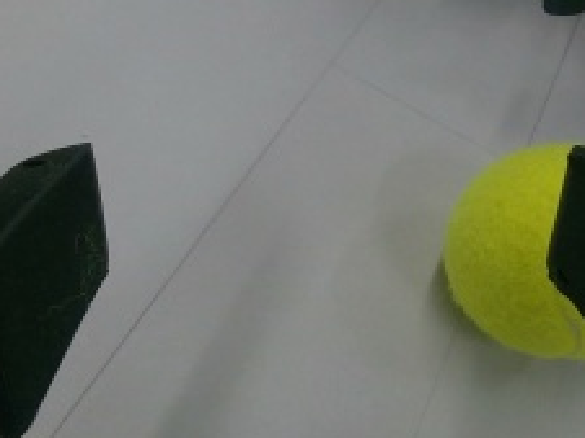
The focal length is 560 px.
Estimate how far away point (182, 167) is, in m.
0.205
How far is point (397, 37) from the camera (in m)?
0.265
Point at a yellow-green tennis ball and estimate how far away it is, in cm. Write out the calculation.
Location: (508, 296)
Edge pixels: (499, 161), (535, 352)
Apparent size = √((535 − 499)² + (352 − 161)²) = 194 px
Real size ≈ 5.8 cm
Distance from the camera = focal length × real size ÷ apparent size = 560 × 5.8 ÷ 194 = 16.7 cm
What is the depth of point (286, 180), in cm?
21.2
